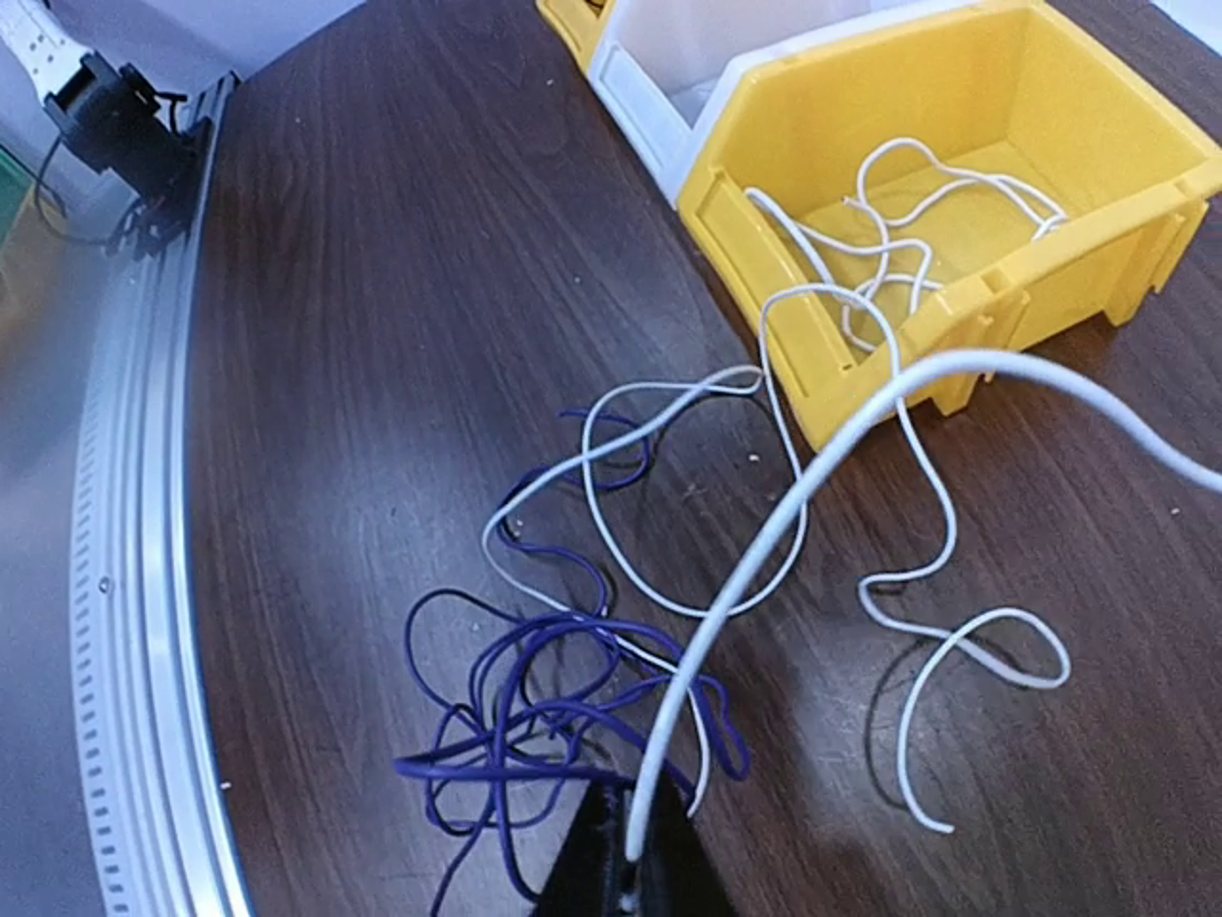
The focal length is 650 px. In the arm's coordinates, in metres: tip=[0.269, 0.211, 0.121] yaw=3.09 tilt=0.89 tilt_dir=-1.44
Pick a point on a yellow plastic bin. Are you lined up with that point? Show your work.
Yellow plastic bin: at (999, 81)
Going straight down, the gripper lands at: (630, 802)
Error right in the picture ≈ 0.158 m
Error up in the picture ≈ 0.247 m
Picture right, in the arm's axes = (cos(yaw), sin(yaw)) = (cos(3.09), sin(3.09)) = (-0.999, 0.052)
Picture up, in the arm's axes = (-sin(yaw), cos(yaw)) = (-0.052, -0.999)
Move = error right × picture right + error up × picture up = 0.158 × (-0.999, 0.052) + 0.247 × (-0.052, -0.999) = (-0.171, -0.239) m
Target = tip + move = (0.269, 0.211) + (-0.171, -0.239) = (0.098, -0.028) m
Distance to move = √((-0.171)² + (-0.239)²) = 0.294 m
Lined up (within 0.02 m)? 0.294 ≥ 0.02, so no
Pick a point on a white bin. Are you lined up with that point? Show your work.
White bin: at (673, 58)
Going straight down, the gripper lands at: (630, 802)
Error right in the picture ≈ 0.013 m
Error up in the picture ≈ 0.328 m
Picture right, in the arm's axes = (cos(yaw), sin(yaw)) = (cos(3.09), sin(3.09)) = (-0.999, 0.052)
Picture up, in the arm's axes = (-sin(yaw), cos(yaw)) = (-0.052, -0.999)
Move = error right × picture right + error up × picture up = 0.013 × (-0.999, 0.052) + 0.328 × (-0.052, -0.999) = (-0.030, -0.327) m
Target = tip + move = (0.269, 0.211) + (-0.030, -0.327) = (0.239, -0.116) m
Distance to move = √((-0.030)² + (-0.327)²) = 0.328 m
Lined up (within 0.02 m)? 0.328 ≥ 0.02, so no
